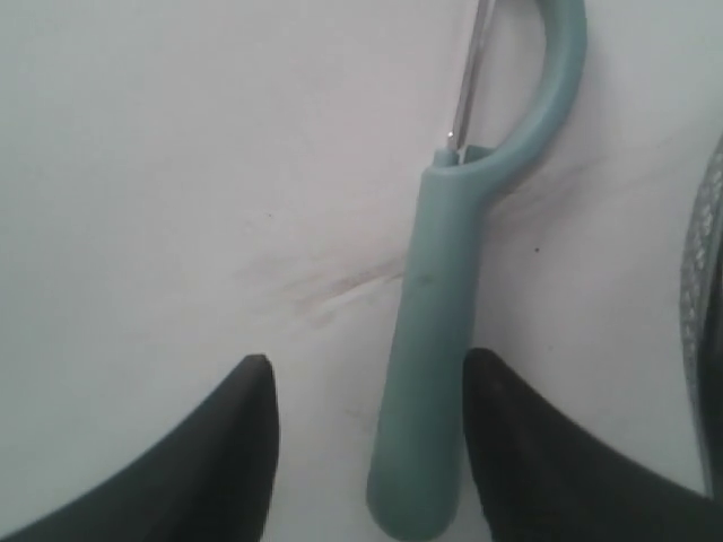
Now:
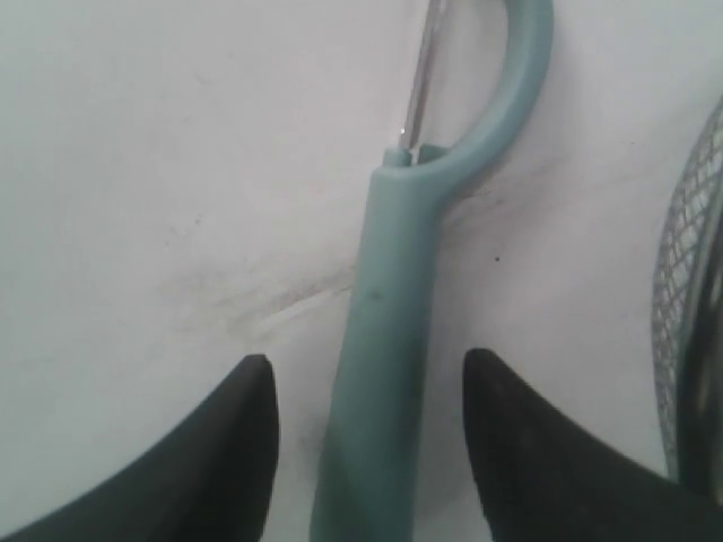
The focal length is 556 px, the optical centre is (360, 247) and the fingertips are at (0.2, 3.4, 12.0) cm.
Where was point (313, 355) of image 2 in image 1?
[369, 335]
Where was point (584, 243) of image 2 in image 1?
[618, 237]
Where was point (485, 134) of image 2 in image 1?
[526, 135]
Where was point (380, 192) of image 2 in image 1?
[429, 189]
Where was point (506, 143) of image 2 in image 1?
[546, 143]
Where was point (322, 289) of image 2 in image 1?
[377, 275]
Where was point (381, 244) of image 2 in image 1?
[431, 234]
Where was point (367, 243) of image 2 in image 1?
[419, 234]
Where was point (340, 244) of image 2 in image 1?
[394, 236]
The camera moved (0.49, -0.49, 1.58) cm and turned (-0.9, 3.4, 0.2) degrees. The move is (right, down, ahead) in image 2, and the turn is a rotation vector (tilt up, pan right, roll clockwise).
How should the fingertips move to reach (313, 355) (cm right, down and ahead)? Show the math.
In image 1: (369, 335)
Lens distortion: small
Without the rotation = (369, 335) rotated by (0.9, -3.4, -0.2) degrees = (336, 326)
Disparity in y = 326 - 355 = -29 px
Pixels from centre = 326 - 247 = 79 px
Depth = (focal length * move down - pixels from centre * move ahead) / disparity = (556 * (-0.49) - 79 * 1.58) / (-29) = (-272.44 - 124.82) / (-29) = -397.26 / (-29) = 13.7 cm
Right of the camera = (x - centre x) * depth / focal length = (313 - 360) * 13.7 / 556 = -1.2 cm
Down from the camera = (y - centre y) * depth / focal length = (355 - 247) * 13.7 / 556 = 2.7 cm
From the fingertips = (right, down, depth) - fingertips = (-1.2, 2.7, 13.7) - (0.2, 3.4, 12.0) = (-1.4, -0.7, 1.7) cm
Between the fingers? no
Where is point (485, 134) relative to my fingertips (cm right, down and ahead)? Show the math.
In image 1: (526, 135)
Lens distortion: small
Without the rotation = (526, 135) rotated by (0.9, -3.4, -0.2) degrees = (491, 127)
Disparity in y = 127 - 134 = -7 px, too small to triangulate
Depth ~ 12.9 cm
Right of the camera = (x - centre x) * depth / focal length = (485 - 360) * 12.9 / 556 = 2.9 cm
Down from the camera = (y - centre y) * depth / focal length = (134 - 247) * 12.9 / 556 = -2.6 cm
From the fingertips = (right, down, depth) - fingertips = (2.9, -2.6, 12.9) - (0.2, 3.4, 12.0) = (2.7, -6.0, 0.9) cm
Between the fingers? no
